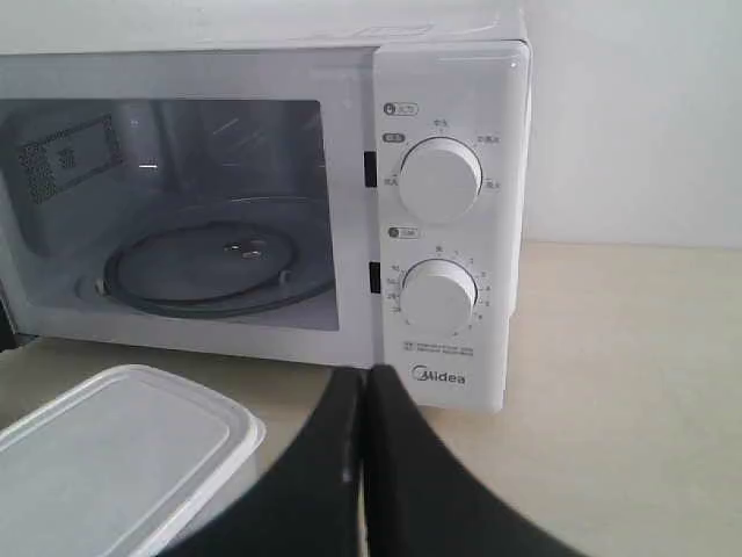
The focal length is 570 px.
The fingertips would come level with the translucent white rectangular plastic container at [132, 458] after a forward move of 6.2 in.
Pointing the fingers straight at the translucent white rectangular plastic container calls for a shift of 5.0 in to the left and 5.7 in down.
